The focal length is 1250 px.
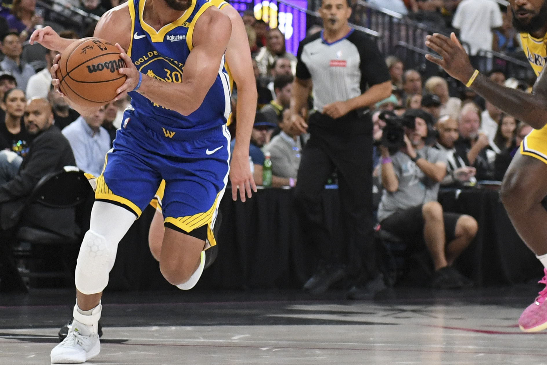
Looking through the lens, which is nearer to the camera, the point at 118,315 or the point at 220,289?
the point at 118,315

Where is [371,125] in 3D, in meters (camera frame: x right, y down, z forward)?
(0.78, -0.45, 9.98)

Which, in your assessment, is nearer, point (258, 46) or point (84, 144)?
point (84, 144)

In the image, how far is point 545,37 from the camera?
6.32 meters

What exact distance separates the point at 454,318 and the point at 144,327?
2.21m

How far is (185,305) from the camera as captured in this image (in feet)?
30.1

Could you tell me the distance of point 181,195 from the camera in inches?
227

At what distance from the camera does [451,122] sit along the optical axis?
1213cm

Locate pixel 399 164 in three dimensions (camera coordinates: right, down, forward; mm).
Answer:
(1168, -162, 11551)

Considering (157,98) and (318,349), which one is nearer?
(157,98)

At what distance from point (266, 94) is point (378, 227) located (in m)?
2.71

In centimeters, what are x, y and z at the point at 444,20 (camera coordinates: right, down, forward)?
(243, -229, 1766)

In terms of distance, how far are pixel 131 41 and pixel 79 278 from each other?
1085 mm

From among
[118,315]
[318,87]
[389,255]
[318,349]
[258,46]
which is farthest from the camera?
[258,46]

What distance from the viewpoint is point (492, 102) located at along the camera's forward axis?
5.87m

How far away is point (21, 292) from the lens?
10144 mm

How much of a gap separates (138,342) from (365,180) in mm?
3842

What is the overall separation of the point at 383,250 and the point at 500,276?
1203 mm

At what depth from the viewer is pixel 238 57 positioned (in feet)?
19.6

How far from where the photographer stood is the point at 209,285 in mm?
10905

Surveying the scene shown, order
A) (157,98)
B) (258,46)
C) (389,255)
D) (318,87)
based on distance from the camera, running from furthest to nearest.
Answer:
1. (258,46)
2. (389,255)
3. (318,87)
4. (157,98)

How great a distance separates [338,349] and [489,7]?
37.9 ft

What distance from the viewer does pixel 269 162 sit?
1144 cm
